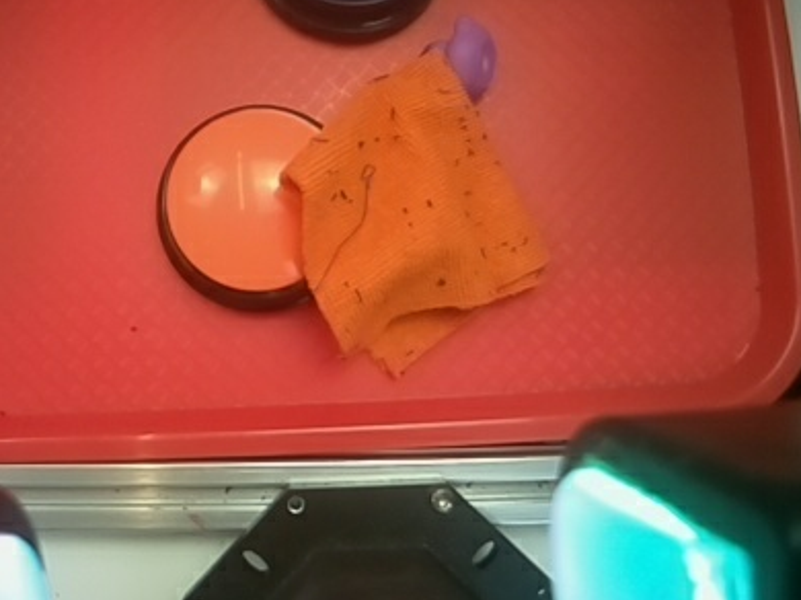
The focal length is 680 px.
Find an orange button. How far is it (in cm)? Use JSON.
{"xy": [235, 206], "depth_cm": 26.7}
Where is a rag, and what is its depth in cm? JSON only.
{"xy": [411, 214], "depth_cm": 25.9}
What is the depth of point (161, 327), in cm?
29.6
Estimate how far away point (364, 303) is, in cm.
25.4
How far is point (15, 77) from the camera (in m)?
0.303
